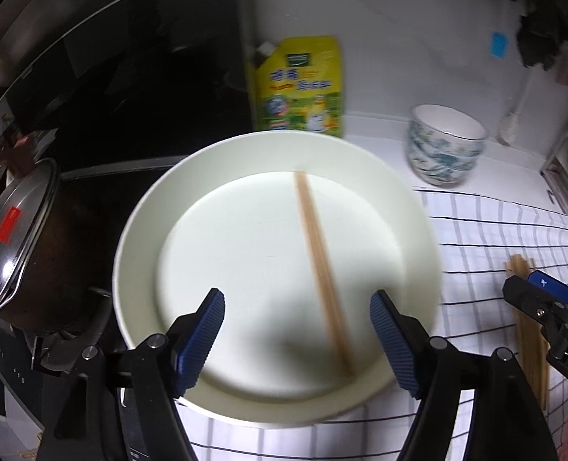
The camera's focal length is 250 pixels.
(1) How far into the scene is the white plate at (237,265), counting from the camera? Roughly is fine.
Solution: The camera is separated from the white plate at (237,265) by 24 centimeters.
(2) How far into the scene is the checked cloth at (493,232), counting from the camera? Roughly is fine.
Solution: The camera is separated from the checked cloth at (493,232) by 27 centimeters.
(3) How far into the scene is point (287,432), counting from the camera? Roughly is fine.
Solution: The camera is separated from point (287,432) by 17 centimeters.
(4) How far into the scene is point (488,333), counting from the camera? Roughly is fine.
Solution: The camera is separated from point (488,333) by 20 centimeters.
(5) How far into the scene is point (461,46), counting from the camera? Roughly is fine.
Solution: The camera is separated from point (461,46) by 23 centimeters.
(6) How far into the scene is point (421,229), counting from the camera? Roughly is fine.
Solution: The camera is separated from point (421,229) by 20 centimeters.
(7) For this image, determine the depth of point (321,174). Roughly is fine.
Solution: The camera is separated from point (321,174) by 30 centimeters.
